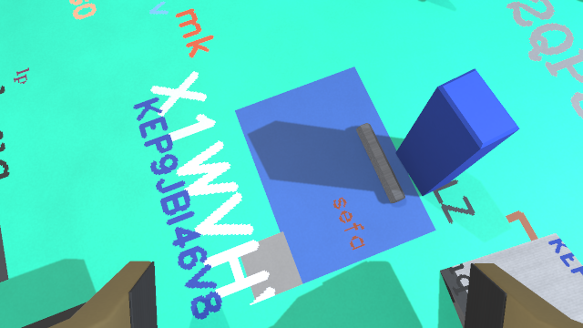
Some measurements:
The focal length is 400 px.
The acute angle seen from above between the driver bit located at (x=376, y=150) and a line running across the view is 69 deg.
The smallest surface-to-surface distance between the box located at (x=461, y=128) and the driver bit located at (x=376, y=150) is 0.4 cm.
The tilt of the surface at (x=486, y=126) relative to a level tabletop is 0 deg.
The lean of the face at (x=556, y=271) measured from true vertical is 66 deg.
